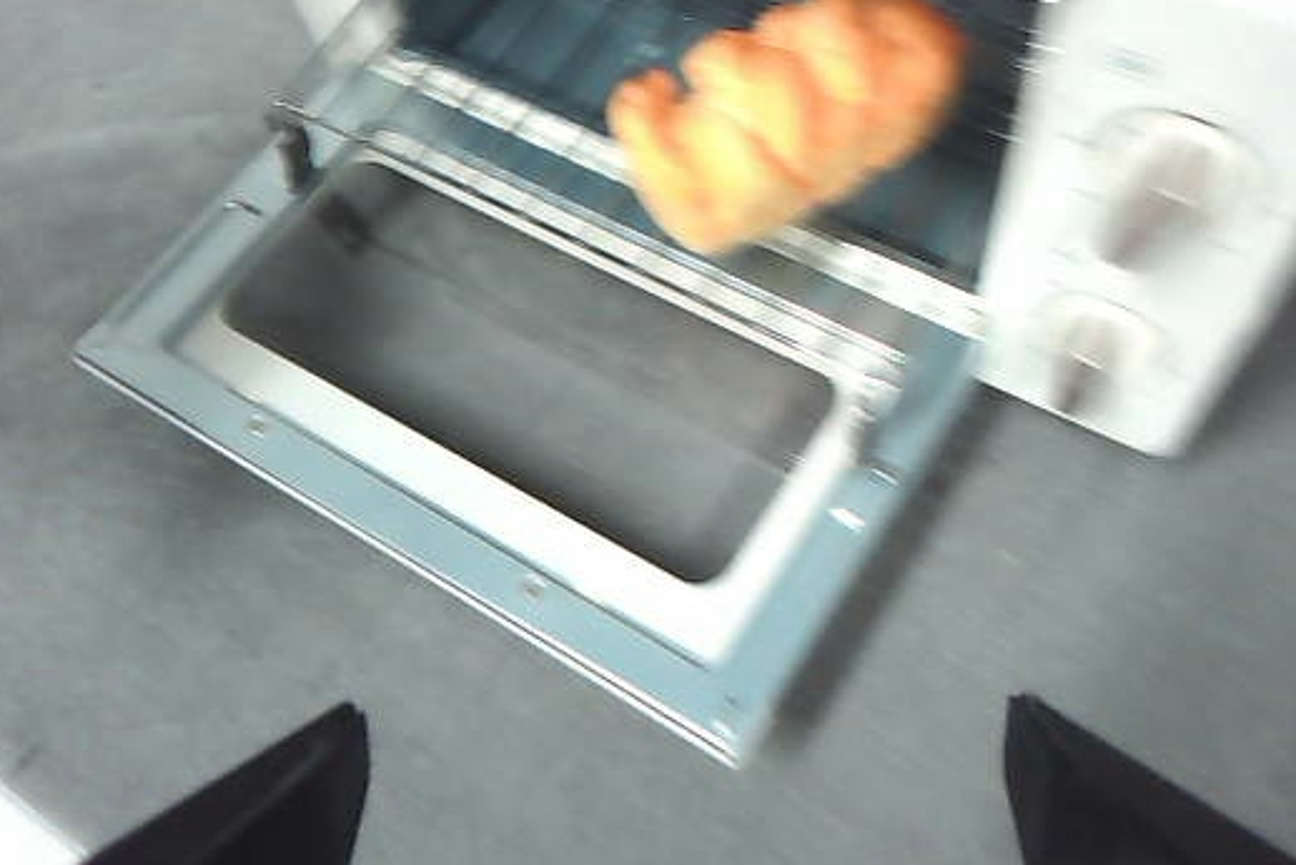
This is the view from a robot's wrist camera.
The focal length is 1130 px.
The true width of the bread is 0.059 metres.
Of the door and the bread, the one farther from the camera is the door.
